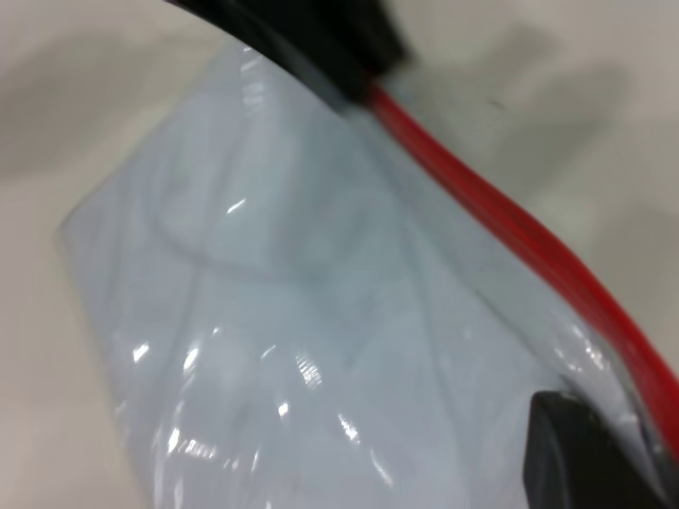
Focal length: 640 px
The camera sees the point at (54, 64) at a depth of 440 mm.
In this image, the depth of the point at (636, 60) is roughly 248 mm.
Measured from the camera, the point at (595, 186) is 236 mm away.
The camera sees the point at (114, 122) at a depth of 388 mm.
